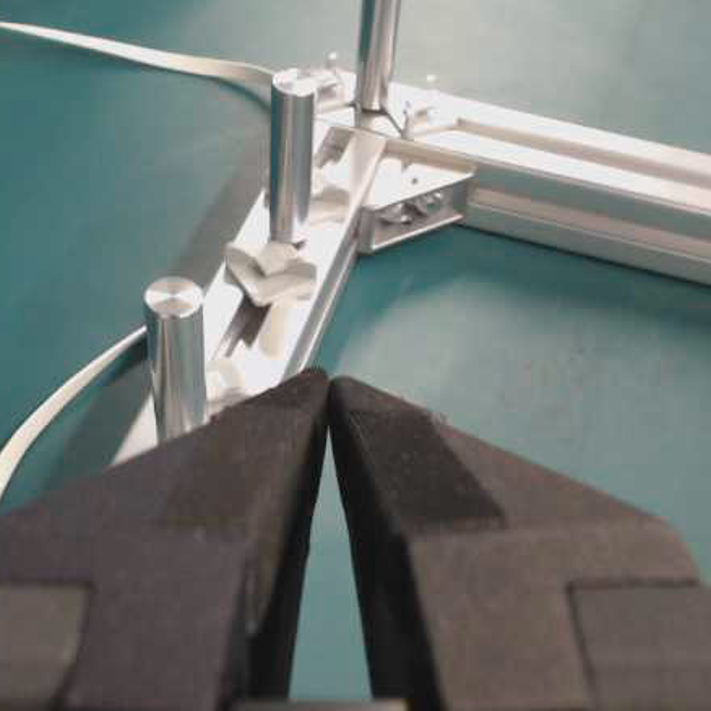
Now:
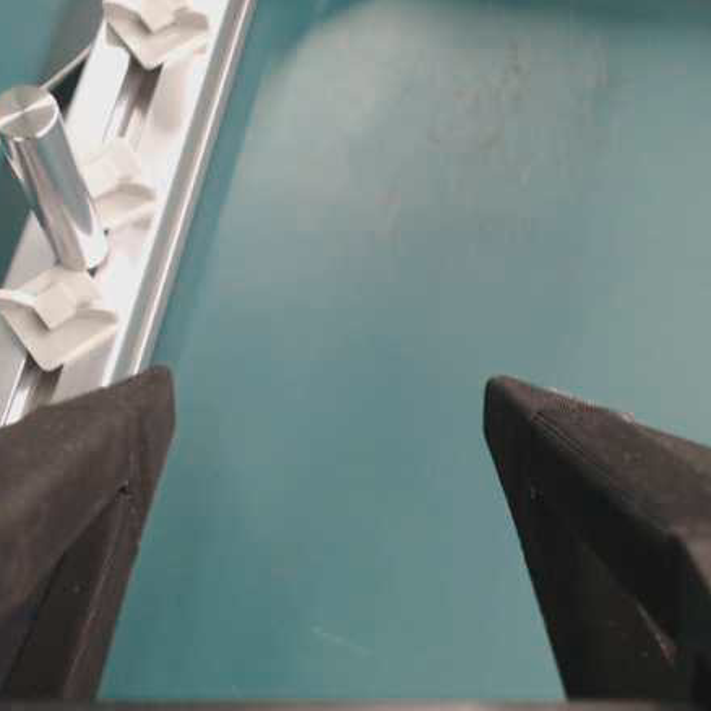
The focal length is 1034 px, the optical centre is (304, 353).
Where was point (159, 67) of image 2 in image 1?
[269, 305]
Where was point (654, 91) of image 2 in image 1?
[707, 381]
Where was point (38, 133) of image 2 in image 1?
[182, 315]
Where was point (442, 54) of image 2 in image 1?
[513, 332]
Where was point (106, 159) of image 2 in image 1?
[215, 373]
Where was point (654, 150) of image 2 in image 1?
[709, 430]
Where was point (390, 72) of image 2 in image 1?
[465, 342]
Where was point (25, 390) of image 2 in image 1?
hidden
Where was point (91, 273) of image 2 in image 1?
hidden
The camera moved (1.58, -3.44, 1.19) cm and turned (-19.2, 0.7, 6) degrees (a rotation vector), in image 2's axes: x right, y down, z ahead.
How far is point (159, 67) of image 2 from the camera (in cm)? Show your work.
Match in image 1: (269, 305)
Lens distortion: small
With the camera's turn undone = (269, 305) rotated by (19.2, -0.7, -6) degrees = (229, -56)
Disparity in y = -56 - 67 = -123 px
Pixels from centre = -56 - 353 = -409 px
Depth = (focal length × move down - pixels from centre × move ahead) / disparity = (1034 × (-3.44) - (-409) × 1.19) / (-123) = (-3556.96 - (-486.71)) / (-123) = -3070.25 / (-123) = 25.0 cm
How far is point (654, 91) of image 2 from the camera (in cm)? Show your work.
Match in image 1: (707, 381)
Lens distortion: small
With the camera's turn undone = (707, 381) rotated by (19.2, -0.7, -6) degrees = (696, -20)
Disparity in y = -20 - 91 = -111 px
Pixels from centre = -20 - 353 = -373 px
Depth = (focal length × move down - pixels from centre × move ahead) / disparity = (1034 × (-3.44) - (-373) × 1.19) / (-111) = (-3556.96 - (-443.87)) / (-111) = -3113.09 / (-111) = 28.0 cm
